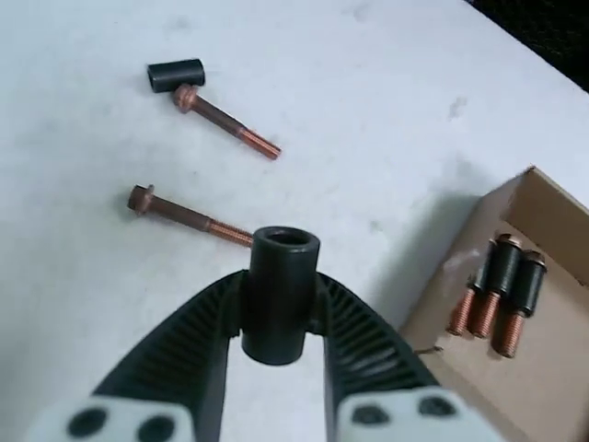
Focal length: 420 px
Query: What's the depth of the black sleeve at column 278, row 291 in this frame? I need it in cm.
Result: 12.0 cm
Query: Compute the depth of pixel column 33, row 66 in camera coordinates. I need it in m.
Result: 0.267 m
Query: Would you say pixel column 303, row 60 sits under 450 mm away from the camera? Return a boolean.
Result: true
